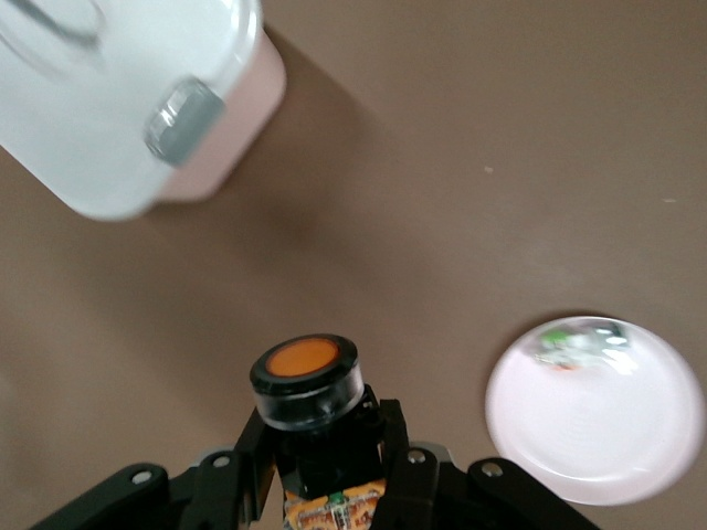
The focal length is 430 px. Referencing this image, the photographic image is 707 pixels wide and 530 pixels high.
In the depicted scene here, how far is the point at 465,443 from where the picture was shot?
0.448 metres

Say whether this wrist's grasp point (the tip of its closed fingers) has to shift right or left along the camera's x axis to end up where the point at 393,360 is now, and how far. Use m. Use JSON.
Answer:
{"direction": "right", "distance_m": 0.051}

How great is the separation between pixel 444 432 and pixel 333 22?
1.474 feet

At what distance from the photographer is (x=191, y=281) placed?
1.636ft

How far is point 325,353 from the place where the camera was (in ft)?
0.443

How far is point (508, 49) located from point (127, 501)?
46.3 centimetres

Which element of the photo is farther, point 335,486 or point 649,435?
point 649,435

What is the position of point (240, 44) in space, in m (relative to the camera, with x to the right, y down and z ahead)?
(-0.085, -0.164, 0.313)

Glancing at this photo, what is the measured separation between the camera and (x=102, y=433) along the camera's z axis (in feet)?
1.758

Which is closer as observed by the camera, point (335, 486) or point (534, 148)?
point (335, 486)

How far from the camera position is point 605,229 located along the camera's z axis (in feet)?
1.344

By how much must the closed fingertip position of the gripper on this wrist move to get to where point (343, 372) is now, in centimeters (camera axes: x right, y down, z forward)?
(0.7, -2.9, -3.8)

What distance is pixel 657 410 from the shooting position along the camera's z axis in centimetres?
40.3

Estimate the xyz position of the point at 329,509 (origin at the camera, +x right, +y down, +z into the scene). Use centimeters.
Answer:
(-0.8, 7.6, 13.2)

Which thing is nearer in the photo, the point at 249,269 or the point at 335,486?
the point at 335,486

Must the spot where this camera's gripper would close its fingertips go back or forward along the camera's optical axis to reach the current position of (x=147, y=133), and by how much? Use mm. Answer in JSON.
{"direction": "forward", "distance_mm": 163}

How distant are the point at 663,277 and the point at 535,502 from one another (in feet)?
1.314

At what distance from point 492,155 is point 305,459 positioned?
1.230ft

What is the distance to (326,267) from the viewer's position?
1.530 feet

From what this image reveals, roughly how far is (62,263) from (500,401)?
1.784 ft

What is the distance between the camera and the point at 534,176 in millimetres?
419

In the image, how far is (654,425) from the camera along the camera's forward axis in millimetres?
404

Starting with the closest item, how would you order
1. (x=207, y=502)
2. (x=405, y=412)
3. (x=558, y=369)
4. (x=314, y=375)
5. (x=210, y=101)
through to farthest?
(x=207, y=502)
(x=314, y=375)
(x=210, y=101)
(x=558, y=369)
(x=405, y=412)

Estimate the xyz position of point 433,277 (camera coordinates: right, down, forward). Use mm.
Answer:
(80, 11, 445)

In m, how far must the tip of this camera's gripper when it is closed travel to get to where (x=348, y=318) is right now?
0.301

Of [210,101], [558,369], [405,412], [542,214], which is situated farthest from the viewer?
[405,412]

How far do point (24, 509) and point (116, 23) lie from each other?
621mm
